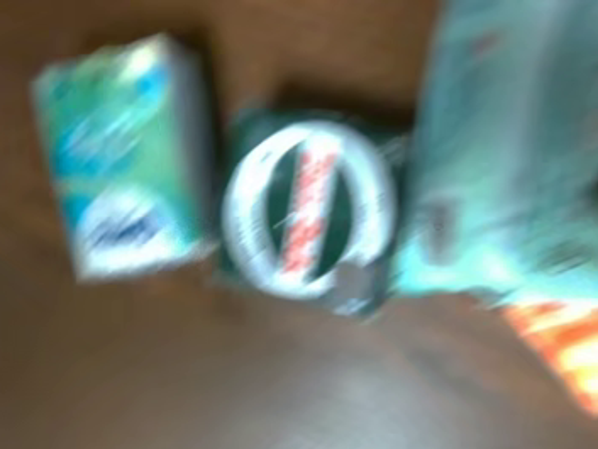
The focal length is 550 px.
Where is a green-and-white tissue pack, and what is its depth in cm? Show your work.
Location: (121, 99)
Edge pixels: (54, 177), (210, 140)
Span in the image = sqrt((210 - 54)^2 + (177 - 140)^2) = 160 px
Real span ≈ 5.7 cm
Depth = focal length * real span / span in the image = 550 * 5.7 / 160 = 19.6 cm
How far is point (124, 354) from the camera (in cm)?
23.5
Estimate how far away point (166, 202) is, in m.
0.188
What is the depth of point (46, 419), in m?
0.248
